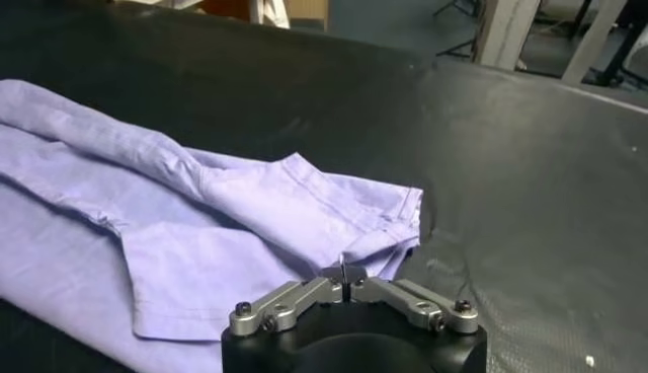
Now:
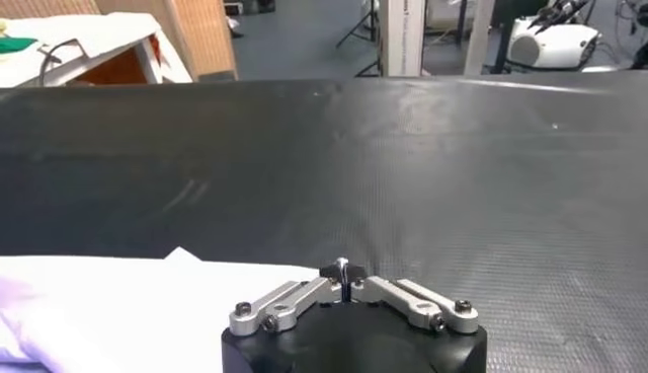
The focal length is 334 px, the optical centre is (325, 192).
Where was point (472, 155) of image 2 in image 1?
[542, 156]
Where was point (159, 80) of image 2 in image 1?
[260, 18]
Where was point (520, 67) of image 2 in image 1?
[635, 79]
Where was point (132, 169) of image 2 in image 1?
[249, 98]
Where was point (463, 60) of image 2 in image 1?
[568, 59]
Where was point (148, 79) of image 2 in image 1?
[251, 15]
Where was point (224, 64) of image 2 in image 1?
[316, 12]
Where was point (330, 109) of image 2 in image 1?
[422, 85]
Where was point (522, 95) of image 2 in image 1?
[613, 112]
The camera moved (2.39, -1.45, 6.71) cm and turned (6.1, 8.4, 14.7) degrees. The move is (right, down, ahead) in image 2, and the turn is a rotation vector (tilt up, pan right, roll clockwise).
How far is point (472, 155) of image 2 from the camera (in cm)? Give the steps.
Same point in image 1: (542, 156)
Lens distortion: small
With the camera's turn undone = (542, 156) rotated by (-6.1, -8.4, -14.7) degrees = (466, 150)
Disparity in x = 466 - 472 = -6 px, too small to triangulate
Depth by eye: about 32.4 cm
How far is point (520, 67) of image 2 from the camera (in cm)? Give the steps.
Same point in image 1: (635, 79)
Lens distortion: small
With the camera's turn undone = (635, 79) rotated by (-6.1, -8.4, -14.7) degrees = (518, 68)
Disparity in x = 518 - 520 = -2 px, too small to triangulate
Depth by eye: about 228.7 cm
